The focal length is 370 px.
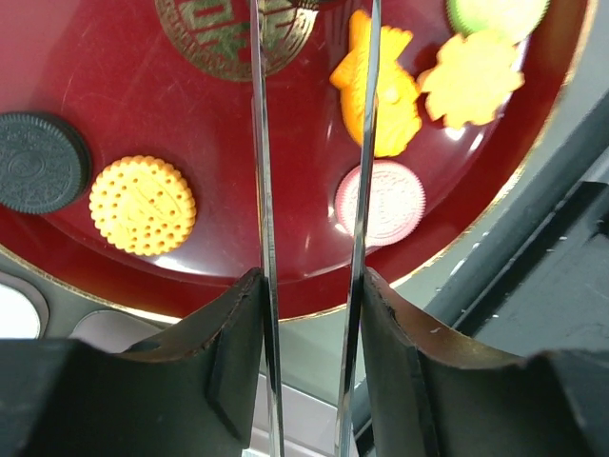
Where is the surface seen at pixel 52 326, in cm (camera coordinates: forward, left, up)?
(20.1, 14.1, -5.3)

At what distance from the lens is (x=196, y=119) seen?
17.4 centimetres

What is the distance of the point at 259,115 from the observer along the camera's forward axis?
175mm

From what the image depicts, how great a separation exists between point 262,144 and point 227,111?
0.85 inches

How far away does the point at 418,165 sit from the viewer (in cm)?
19.0

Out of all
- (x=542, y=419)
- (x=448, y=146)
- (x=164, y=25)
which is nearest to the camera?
(x=542, y=419)

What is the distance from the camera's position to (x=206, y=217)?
189mm

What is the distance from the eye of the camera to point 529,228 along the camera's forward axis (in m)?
0.233

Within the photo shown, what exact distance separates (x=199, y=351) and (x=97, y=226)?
0.135 m

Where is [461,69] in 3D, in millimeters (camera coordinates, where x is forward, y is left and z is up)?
(165, -68, 72)

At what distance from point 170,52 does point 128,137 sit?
43 millimetres

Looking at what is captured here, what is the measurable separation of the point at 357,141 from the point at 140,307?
130 millimetres

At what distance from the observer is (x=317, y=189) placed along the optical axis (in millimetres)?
190

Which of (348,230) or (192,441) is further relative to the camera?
(348,230)

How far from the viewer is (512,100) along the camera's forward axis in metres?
0.183

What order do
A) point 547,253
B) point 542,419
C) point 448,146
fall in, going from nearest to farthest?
point 542,419, point 448,146, point 547,253

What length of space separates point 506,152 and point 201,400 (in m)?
0.178

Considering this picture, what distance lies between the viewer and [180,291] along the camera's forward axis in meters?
0.190

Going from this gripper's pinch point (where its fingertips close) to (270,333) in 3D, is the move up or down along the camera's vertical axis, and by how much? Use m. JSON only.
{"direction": "down", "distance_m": 0.018}

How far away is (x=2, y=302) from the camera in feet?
0.632

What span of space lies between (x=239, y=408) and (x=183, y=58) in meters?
0.149

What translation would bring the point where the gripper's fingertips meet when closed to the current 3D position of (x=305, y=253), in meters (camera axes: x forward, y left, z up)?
(0.051, 0.003, 0.006)

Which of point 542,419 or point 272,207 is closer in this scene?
point 542,419

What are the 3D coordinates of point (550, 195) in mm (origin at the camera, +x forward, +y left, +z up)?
(228, -149, 21)

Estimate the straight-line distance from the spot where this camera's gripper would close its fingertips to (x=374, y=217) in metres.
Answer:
0.058

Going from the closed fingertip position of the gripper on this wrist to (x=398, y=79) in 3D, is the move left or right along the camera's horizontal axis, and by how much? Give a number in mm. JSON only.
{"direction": "right", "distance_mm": 39}
